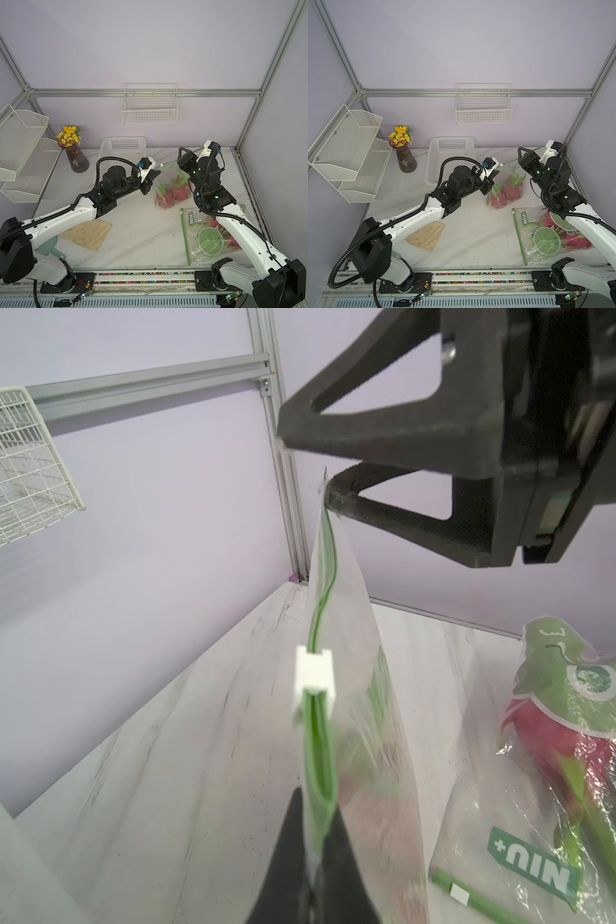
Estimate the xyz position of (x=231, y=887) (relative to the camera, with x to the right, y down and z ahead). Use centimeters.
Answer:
(-7.5, 24.9, 34.5)

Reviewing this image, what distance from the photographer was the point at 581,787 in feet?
0.990

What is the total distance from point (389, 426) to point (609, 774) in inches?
14.19

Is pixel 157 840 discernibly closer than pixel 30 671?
Yes

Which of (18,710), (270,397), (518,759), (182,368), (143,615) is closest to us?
(518,759)

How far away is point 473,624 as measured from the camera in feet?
1.979

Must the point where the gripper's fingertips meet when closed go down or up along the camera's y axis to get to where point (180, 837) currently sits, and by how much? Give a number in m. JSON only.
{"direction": "down", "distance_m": 0.179}

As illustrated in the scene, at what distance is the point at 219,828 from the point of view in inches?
15.33

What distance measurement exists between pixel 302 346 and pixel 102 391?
0.325 meters

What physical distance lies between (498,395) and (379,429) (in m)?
0.031

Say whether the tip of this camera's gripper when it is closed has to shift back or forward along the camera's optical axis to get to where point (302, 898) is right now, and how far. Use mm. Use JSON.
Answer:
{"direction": "back", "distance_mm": 34}

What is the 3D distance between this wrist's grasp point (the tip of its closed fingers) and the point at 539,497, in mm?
103

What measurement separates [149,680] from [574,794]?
22.19 inches

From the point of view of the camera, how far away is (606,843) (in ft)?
0.921

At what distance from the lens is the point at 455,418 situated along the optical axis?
8.5 centimetres

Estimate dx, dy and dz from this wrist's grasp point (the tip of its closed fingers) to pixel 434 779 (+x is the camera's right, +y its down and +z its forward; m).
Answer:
(0.143, 0.126, 0.300)

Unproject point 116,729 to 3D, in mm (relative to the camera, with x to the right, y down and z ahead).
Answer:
(-294, 163, 540)

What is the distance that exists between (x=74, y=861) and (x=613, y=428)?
531mm

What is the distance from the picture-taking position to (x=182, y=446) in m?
0.524

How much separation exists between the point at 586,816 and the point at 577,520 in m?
0.315

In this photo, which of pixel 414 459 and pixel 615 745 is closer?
pixel 414 459

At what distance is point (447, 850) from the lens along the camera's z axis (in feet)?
1.117

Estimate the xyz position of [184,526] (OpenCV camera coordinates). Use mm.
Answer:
(-197, -134, 560)

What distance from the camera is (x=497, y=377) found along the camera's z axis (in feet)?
0.263

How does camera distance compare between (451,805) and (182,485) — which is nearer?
(451,805)

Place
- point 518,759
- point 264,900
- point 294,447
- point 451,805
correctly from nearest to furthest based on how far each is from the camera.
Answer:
point 264,900, point 294,447, point 518,759, point 451,805

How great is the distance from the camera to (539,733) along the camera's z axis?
33.5 centimetres
